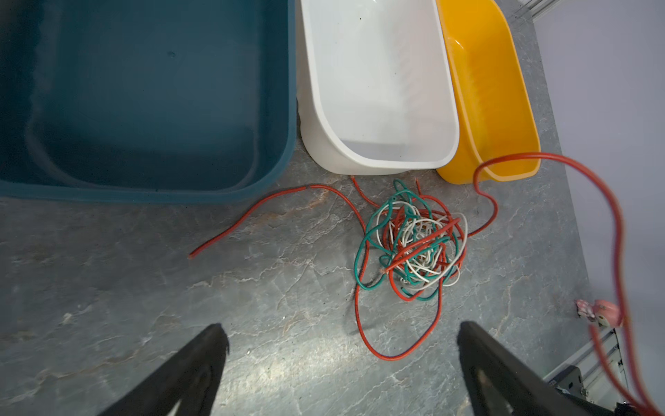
Do you know how far the fingertips are from the yellow bin at [497, 126]?
[A] 26 in [B] 44 in [C] 74 in [D] 16 in
[D] 16 in
Do you know how far the fingertips are from the white bin at [377, 110]?
[A] 6 in [B] 10 in
[B] 10 in
